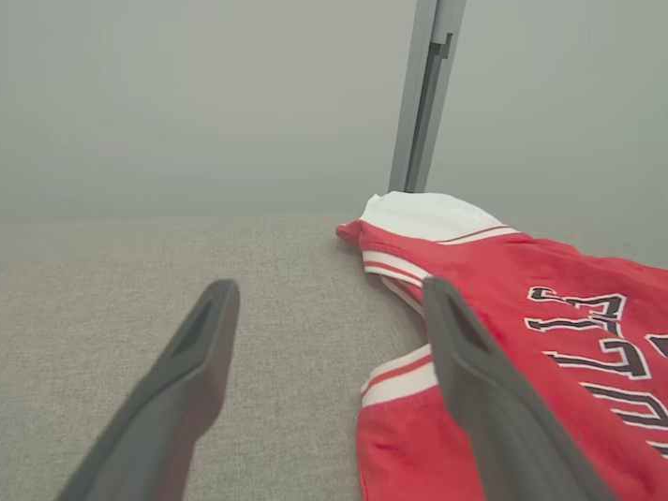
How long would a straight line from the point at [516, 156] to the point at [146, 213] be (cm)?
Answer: Best guess: 60cm.
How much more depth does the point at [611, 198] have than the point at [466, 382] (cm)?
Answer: Depth difference is 77cm.
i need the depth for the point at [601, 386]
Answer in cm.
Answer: Roughly 25cm from the viewpoint.
